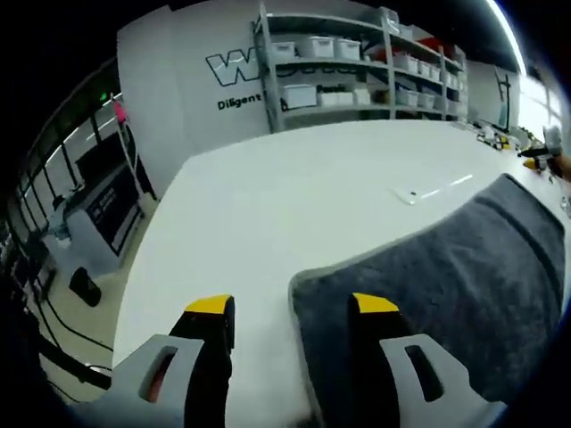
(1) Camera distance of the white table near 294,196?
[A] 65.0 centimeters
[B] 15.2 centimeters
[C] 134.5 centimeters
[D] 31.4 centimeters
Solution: D
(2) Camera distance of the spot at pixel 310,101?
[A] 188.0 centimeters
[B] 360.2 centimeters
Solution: A
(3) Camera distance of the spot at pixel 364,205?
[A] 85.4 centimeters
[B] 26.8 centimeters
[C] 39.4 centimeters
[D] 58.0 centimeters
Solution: B
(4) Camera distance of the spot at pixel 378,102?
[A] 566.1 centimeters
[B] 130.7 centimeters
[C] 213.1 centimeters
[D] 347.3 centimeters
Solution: C
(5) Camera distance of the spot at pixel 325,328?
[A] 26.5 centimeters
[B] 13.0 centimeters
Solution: B
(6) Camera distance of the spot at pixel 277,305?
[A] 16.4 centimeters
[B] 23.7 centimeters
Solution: A
